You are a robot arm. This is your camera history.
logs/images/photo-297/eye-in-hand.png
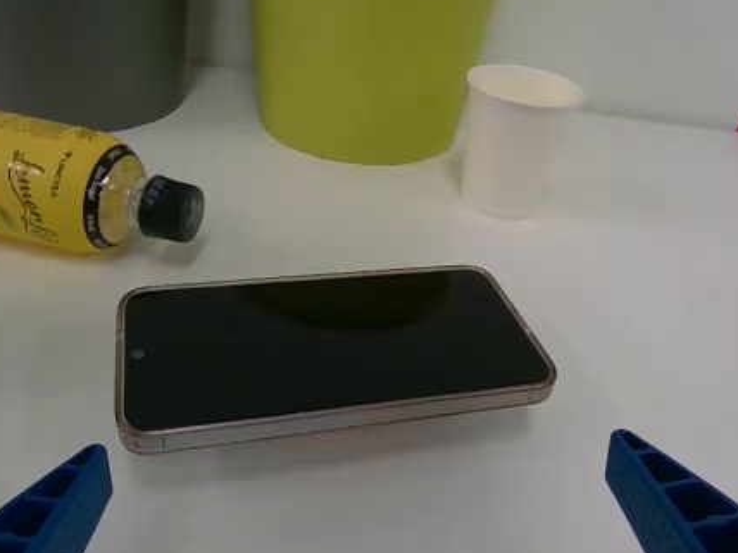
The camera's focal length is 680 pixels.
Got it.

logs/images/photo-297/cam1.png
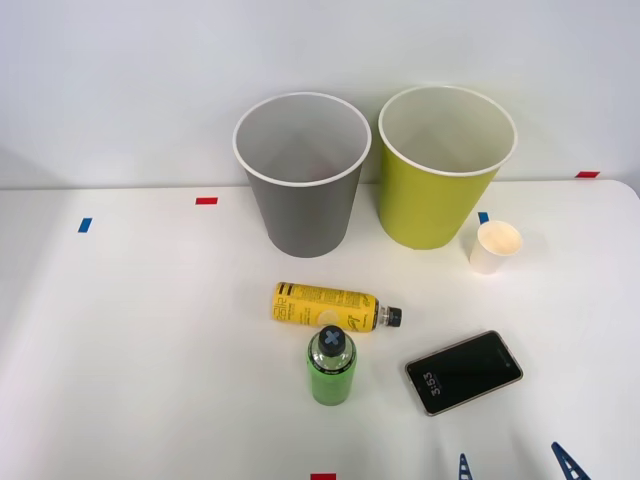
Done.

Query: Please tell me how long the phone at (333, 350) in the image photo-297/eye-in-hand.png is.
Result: Roughly 16.1 cm at its longest.
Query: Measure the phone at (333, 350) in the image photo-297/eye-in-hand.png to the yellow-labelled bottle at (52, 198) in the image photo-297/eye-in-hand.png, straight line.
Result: It comes to 16.4 cm.
